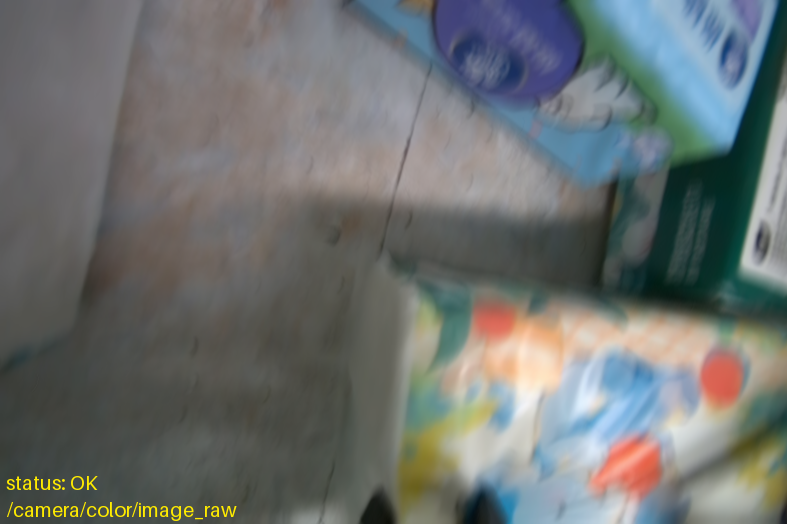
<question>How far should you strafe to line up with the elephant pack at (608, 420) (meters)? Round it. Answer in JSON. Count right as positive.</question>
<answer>{"right_m": 0.05}</answer>
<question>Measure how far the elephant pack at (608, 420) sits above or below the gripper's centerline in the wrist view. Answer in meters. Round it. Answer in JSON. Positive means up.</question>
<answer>{"up_m": 0.02}</answer>
